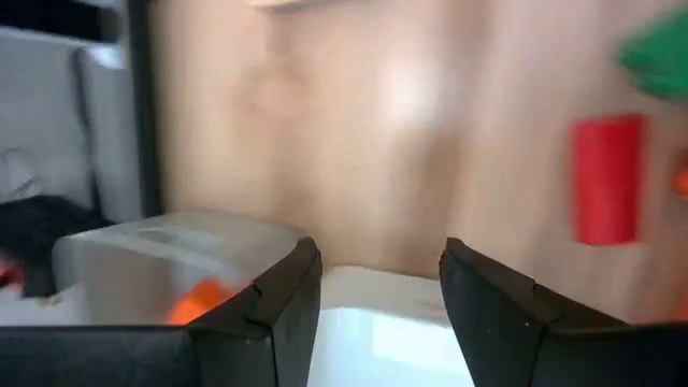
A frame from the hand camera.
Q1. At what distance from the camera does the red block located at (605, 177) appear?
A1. 157 mm.

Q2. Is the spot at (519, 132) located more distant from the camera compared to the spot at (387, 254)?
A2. Nope.

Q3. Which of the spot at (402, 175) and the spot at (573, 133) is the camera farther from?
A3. The spot at (402, 175).

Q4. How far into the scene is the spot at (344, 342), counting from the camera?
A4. 254 mm.

